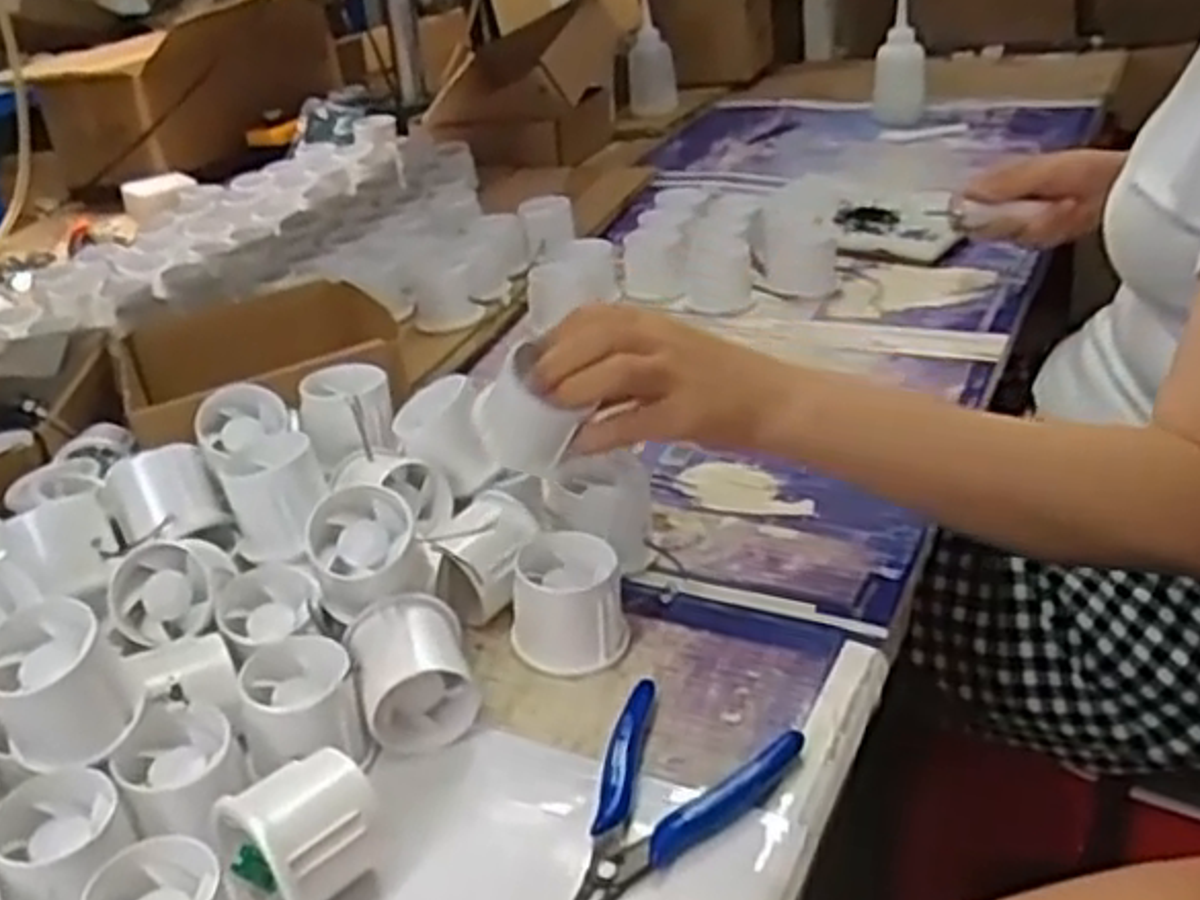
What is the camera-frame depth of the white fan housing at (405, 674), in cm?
55.4
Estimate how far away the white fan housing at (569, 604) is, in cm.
59.8
